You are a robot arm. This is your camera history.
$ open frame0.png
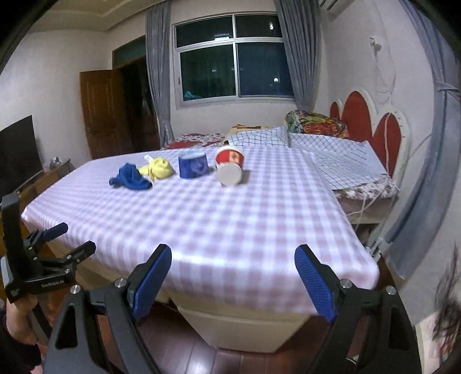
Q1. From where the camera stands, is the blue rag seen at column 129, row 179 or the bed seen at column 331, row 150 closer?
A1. the blue rag

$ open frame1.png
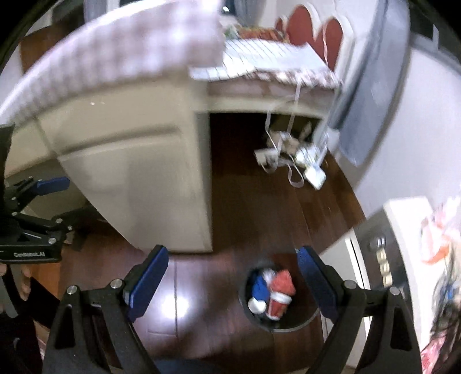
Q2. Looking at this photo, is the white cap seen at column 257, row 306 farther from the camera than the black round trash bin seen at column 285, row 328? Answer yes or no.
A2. yes

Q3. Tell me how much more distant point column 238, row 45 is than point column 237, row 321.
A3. 56.7 centimeters

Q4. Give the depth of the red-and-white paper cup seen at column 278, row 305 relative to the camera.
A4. 46.7 centimeters

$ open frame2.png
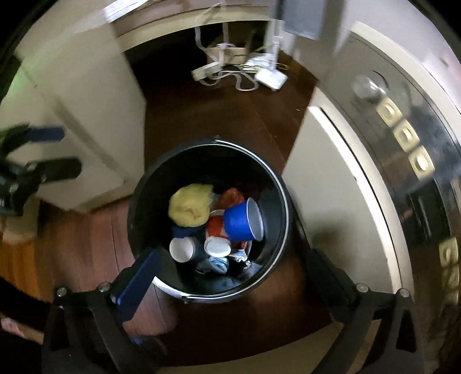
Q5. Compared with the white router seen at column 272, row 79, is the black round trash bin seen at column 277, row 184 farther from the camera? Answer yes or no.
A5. no

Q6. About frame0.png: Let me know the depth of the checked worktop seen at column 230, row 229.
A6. 25.0 centimeters

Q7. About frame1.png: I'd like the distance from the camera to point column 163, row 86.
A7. 17.6 centimeters

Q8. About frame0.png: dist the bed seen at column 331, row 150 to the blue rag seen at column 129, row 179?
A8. 148.2 centimeters

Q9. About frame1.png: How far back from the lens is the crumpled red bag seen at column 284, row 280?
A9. 54.0 centimeters

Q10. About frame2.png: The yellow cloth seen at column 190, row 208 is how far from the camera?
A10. 32.9 centimeters

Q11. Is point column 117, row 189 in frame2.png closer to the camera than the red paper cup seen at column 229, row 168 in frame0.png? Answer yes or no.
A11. no

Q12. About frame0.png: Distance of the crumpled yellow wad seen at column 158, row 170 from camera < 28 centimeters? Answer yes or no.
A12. no

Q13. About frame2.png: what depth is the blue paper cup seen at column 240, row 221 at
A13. 29.1 centimeters

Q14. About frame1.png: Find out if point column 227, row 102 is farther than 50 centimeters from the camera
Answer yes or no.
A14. yes

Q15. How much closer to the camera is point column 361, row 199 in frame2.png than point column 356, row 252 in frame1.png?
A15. 21.6 centimeters

